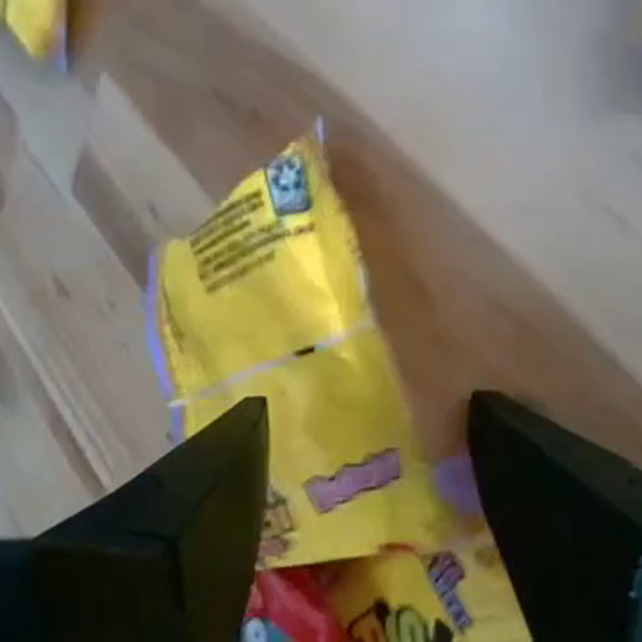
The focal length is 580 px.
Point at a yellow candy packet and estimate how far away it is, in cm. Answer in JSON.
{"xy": [264, 330], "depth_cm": 12.2}
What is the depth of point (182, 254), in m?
0.133
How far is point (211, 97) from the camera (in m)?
0.141
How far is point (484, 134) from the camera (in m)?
0.100
